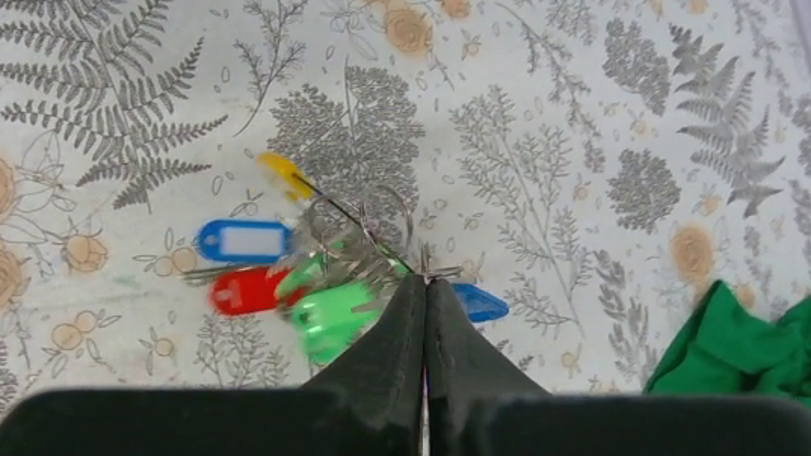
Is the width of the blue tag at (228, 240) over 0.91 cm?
yes
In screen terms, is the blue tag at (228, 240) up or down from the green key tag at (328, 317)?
up
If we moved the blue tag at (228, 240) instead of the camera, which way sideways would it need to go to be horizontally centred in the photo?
right
